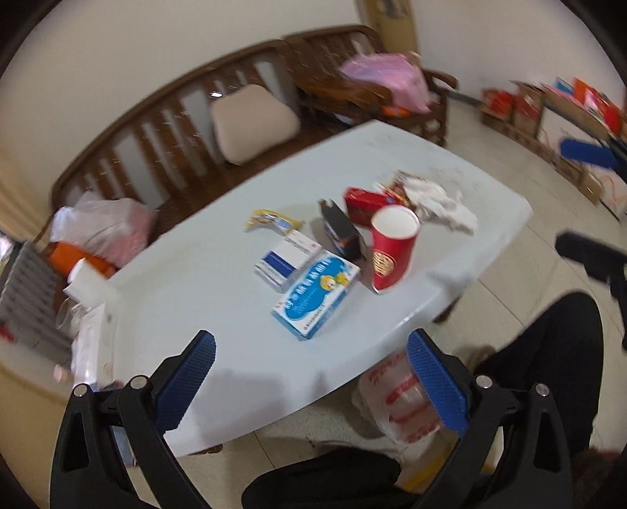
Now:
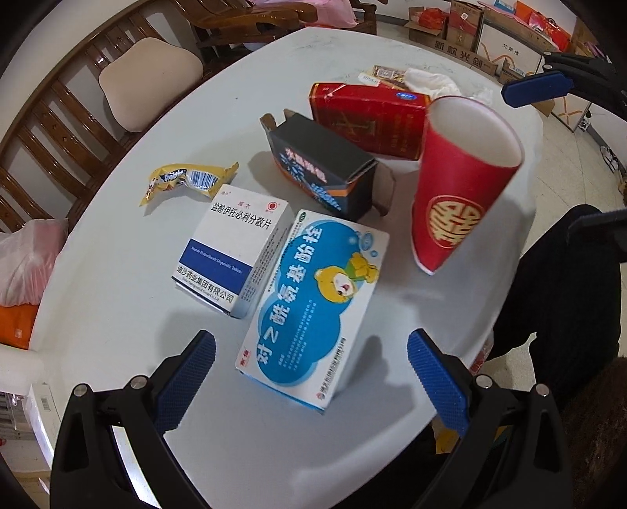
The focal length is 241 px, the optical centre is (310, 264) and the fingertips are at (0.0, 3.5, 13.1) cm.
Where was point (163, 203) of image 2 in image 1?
[259, 229]
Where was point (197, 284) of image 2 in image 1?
[268, 270]
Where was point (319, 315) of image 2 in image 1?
[317, 293]
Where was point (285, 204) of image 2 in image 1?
[319, 246]
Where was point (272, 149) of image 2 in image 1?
[322, 218]
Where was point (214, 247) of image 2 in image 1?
[281, 256]
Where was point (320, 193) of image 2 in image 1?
[336, 244]
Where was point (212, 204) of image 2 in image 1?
[285, 237]
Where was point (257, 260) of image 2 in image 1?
[299, 266]
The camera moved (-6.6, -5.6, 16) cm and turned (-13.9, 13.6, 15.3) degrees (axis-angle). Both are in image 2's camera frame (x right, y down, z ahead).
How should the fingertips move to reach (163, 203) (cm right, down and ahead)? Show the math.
Match in image 1: (259, 229)
Lens distortion: too large to triangulate
Estimated depth ≈ 20.6 cm
Right of the camera ≈ -15.0 cm
Down from the camera ≈ -6.2 cm
From the fingertips = (right, down, depth) - fingertips = (-15.0, -6.2, 20.6) - (0.0, 3.5, 13.1) = (-15.0, -9.7, 7.5) cm
Between the fingers? no
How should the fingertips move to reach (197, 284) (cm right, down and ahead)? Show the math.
Match in image 1: (268, 270)
Lens distortion: small
Without the rotation = (268, 270) rotated by (13.9, -13.6, -15.3) degrees = (200, 230)
Disparity in y = 230 - 284 = -54 px
Pixels from centre = 230 - 264 = -34 px
Depth = (focal length * move down - pixels from centre * move ahead) / disparity = (241 * (-5.6) - (-34) * 16) / (-54) = (-1349.6 - (-544)) / (-54) = -805.6 / (-54) = 14.9 cm
Right of the camera ≈ -7.6 cm
Down from the camera ≈ 1.4 cm
From the fingertips = (right, down, depth) - fingertips = (-7.6, 1.4, 14.9) - (0.0, 3.5, 13.1) = (-7.6, -2.1, 1.8) cm
Between the fingers? no
